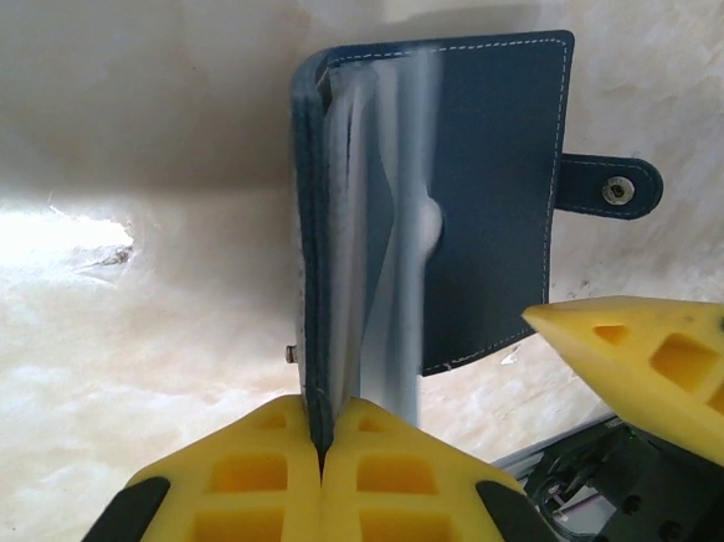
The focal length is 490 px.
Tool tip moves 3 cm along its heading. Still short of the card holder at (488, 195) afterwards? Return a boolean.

true

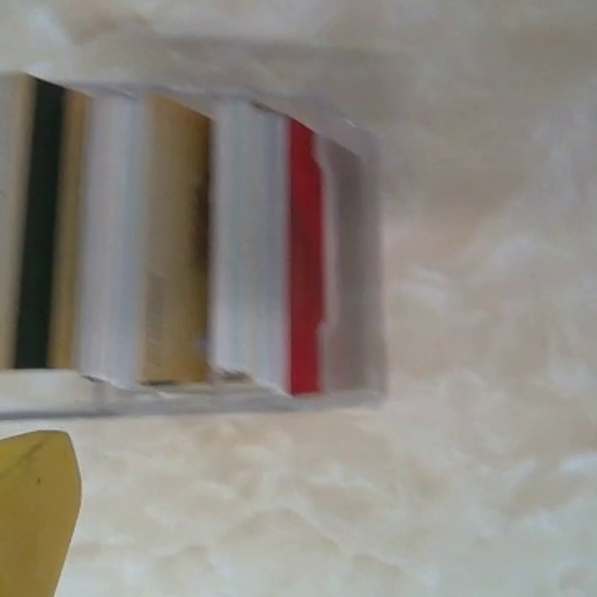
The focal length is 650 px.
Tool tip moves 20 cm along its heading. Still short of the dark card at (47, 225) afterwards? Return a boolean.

false

